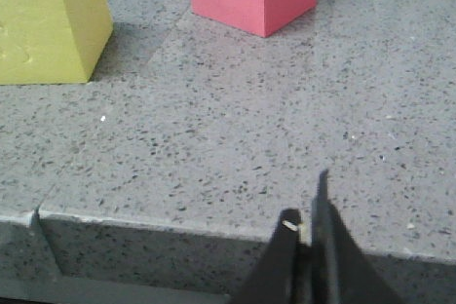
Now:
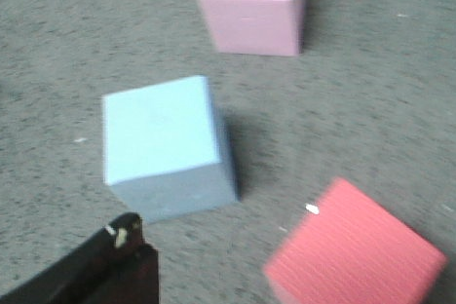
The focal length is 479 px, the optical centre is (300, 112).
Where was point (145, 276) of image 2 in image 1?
on the gripper
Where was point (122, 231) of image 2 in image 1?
on the gripper
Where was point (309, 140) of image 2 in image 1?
out of view
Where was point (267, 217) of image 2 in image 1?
out of view
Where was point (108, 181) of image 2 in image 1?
out of view
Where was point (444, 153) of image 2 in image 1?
out of view
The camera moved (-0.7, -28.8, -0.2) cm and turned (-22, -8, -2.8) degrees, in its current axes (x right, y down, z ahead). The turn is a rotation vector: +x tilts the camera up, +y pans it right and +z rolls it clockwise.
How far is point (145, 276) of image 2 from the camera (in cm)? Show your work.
In image 1: it moves with the camera, so can't triangulate
Depth by eye ≈ 11.1 cm
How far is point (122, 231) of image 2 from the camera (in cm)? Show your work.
In image 1: it moves with the camera, so can't triangulate
Depth by eye ≈ 10.1 cm
